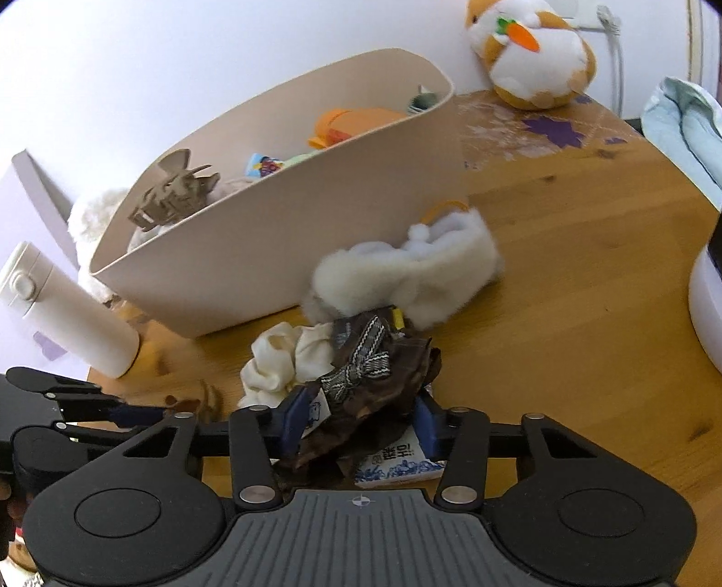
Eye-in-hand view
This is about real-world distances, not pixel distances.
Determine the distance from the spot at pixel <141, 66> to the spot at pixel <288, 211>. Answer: Around 388 mm.
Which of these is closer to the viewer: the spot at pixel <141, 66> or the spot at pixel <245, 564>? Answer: It's the spot at pixel <245, 564>.
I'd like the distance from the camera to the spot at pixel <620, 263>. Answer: 190 mm.
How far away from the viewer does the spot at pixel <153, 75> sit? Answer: The depth is 327 mm.
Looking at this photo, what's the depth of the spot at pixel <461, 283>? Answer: It's about 186 mm away.
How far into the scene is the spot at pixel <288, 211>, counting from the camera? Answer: It's about 174 mm away.
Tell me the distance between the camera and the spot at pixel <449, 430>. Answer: Estimated at 90 mm.
